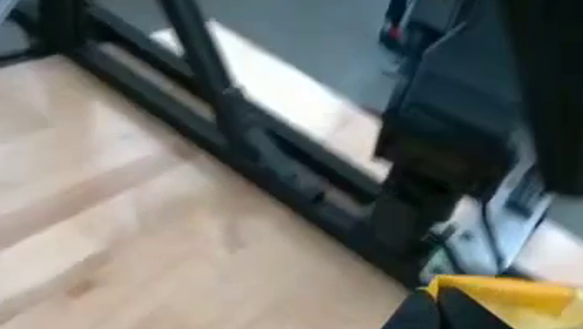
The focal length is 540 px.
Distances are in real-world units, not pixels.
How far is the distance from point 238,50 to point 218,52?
0.201 meters

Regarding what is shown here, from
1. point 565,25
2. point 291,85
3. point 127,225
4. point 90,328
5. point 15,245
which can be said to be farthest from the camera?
point 291,85

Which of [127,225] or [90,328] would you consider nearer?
[90,328]

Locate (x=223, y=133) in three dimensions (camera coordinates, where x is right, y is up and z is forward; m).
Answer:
(-0.052, 0.023, 0.446)

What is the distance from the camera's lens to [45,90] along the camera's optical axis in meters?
0.495

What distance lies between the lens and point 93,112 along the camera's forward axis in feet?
1.590

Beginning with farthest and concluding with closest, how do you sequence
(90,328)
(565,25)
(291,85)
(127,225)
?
(291,85) > (127,225) > (90,328) > (565,25)

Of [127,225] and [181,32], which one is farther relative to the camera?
[181,32]

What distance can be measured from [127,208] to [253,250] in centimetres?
9.3

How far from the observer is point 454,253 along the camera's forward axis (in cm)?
39.0

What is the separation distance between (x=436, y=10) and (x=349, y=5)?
815 millimetres

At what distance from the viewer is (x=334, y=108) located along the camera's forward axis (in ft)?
1.881

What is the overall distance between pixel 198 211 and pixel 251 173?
5.6 cm

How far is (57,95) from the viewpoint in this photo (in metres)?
0.494

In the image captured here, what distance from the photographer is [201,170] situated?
0.451 metres

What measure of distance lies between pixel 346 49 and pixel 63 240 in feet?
8.121

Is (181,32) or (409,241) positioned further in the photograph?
(181,32)

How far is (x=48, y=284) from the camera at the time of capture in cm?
33.7

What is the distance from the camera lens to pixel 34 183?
403mm

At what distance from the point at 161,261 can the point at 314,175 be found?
0.153m

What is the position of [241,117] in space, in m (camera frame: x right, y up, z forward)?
(-0.036, 0.035, 0.431)

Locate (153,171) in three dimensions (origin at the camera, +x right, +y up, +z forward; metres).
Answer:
(-0.104, -0.007, 0.437)

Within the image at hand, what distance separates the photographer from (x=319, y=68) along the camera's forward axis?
248.0 cm
